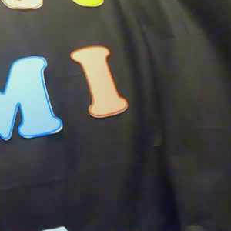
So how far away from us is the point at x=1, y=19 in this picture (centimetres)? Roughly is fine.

Approx. 81 cm

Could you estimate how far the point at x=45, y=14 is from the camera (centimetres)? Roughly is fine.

Approx. 89 cm

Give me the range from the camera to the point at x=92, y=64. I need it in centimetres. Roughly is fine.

Approx. 92 cm

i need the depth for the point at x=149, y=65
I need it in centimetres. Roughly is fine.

Approx. 102 cm

